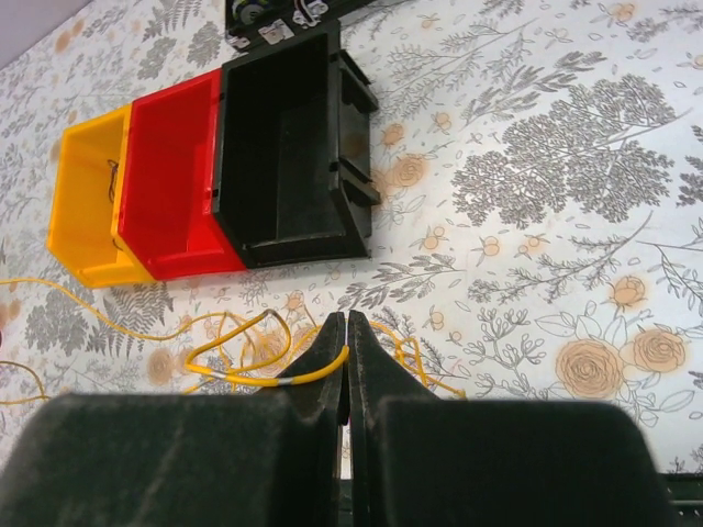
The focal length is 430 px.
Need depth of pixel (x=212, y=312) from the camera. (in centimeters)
approx. 43.9cm
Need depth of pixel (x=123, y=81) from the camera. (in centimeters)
approx. 59.1cm
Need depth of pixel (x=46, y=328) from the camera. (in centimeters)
approx. 57.2cm
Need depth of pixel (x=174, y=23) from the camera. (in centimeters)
approx. 56.1cm
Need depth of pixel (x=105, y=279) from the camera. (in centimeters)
approx. 47.3cm
